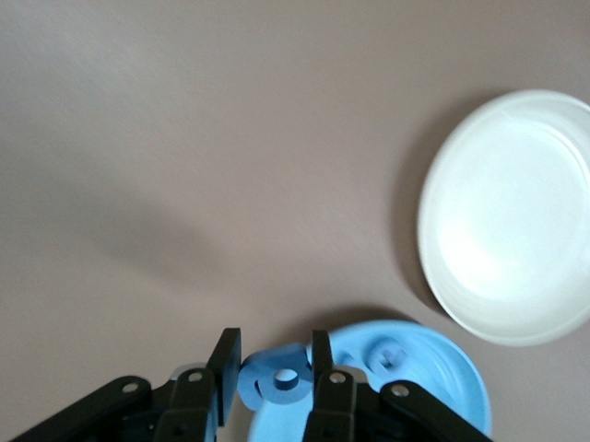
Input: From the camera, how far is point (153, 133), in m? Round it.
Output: 0.24 metres
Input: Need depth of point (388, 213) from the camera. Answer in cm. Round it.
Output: 28 centimetres
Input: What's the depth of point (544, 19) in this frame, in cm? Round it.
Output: 29 centimetres
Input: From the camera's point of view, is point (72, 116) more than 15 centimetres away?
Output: yep
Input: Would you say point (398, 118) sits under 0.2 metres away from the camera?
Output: nope
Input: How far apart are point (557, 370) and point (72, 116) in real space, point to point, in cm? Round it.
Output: 46 centimetres
